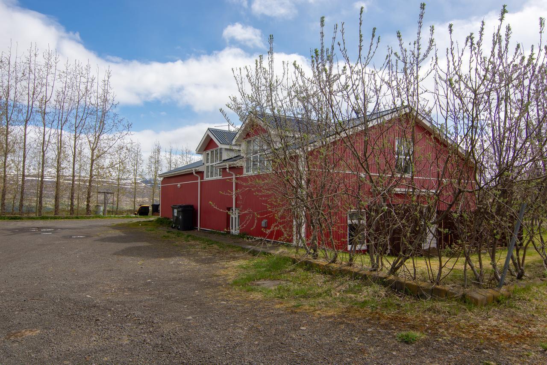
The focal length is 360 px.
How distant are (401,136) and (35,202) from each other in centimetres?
2947

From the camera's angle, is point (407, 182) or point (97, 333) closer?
point (97, 333)

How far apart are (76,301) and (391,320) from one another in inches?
167

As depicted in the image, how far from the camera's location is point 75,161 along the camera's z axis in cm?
2742

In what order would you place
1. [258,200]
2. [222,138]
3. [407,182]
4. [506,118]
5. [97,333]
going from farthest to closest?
[222,138] → [258,200] → [407,182] → [506,118] → [97,333]

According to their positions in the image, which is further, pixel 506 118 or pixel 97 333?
pixel 506 118

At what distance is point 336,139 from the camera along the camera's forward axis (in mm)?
6559

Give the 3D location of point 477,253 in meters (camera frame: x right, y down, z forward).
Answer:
(2.98, 1.04, 5.32)

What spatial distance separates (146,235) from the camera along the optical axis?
49.9 ft

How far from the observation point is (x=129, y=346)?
347cm

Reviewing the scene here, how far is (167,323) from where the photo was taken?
4.14 metres

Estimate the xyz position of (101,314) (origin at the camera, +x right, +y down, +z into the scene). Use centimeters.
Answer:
(-212, 163, 450)

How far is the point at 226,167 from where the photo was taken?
14.9 meters

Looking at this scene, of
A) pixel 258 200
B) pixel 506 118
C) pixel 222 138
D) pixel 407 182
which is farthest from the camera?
pixel 222 138

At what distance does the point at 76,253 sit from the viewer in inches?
384

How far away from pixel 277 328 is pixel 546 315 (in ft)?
10.2

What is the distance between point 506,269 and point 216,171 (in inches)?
527

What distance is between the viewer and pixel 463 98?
14.6ft

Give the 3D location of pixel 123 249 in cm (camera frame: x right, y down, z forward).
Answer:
(-446, 199, 1080)

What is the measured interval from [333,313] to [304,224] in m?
5.11

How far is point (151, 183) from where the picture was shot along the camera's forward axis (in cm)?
3709

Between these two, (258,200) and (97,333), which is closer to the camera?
(97,333)

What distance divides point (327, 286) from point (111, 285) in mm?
3653
